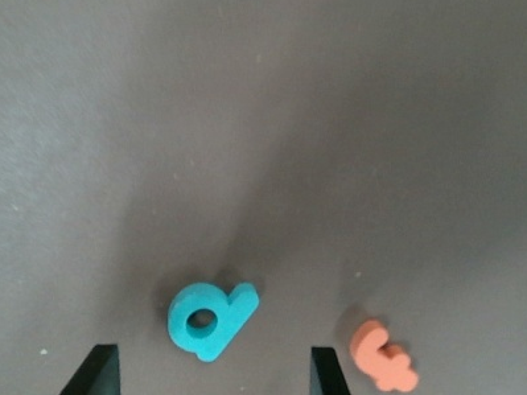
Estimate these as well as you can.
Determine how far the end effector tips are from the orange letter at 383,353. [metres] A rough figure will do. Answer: 0.07 metres
